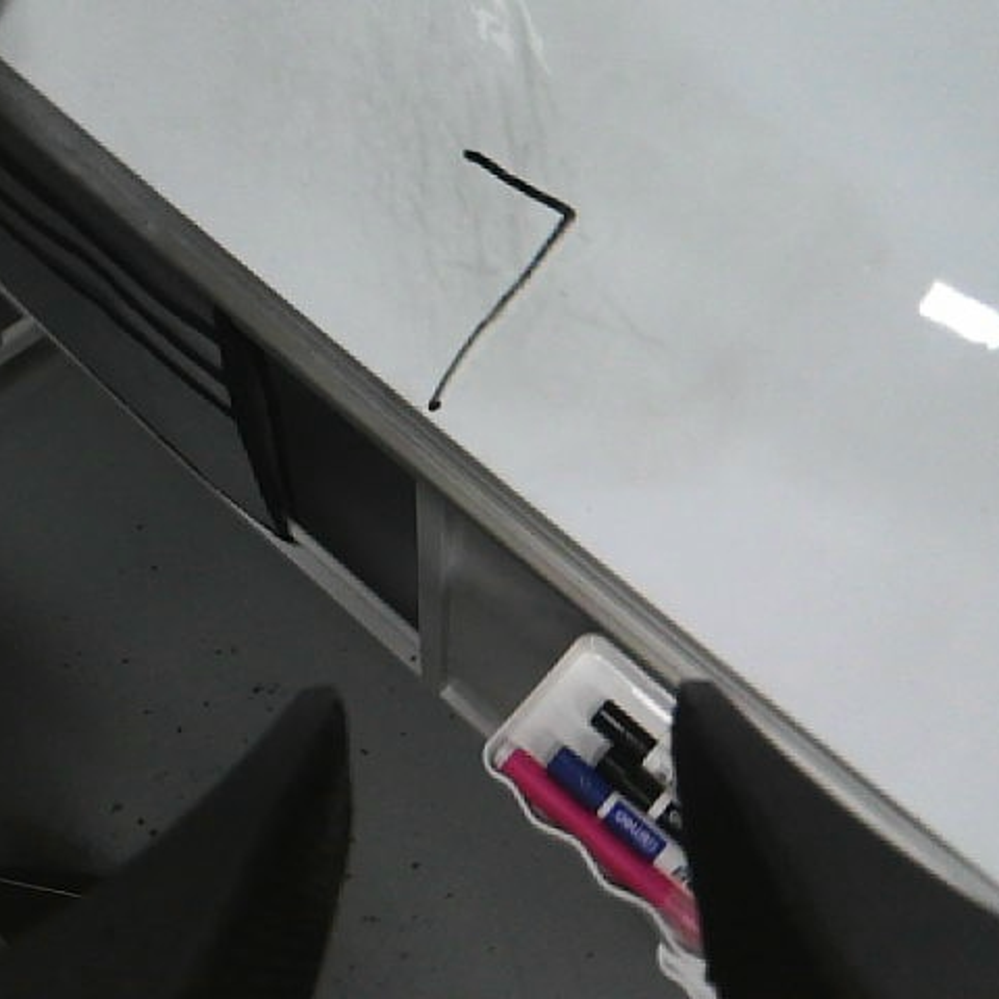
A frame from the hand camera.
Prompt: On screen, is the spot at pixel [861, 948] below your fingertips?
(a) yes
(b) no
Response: a

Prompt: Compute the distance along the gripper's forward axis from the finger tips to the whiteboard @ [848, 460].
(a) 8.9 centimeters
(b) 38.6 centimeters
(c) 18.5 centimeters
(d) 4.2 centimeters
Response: c

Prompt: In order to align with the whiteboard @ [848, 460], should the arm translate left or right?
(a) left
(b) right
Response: b

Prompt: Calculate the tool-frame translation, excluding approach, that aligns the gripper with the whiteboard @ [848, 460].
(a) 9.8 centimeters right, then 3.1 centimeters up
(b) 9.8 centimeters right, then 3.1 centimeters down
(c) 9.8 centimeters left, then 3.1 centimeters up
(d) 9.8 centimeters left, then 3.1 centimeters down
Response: b

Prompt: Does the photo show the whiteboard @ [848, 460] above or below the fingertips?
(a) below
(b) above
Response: b

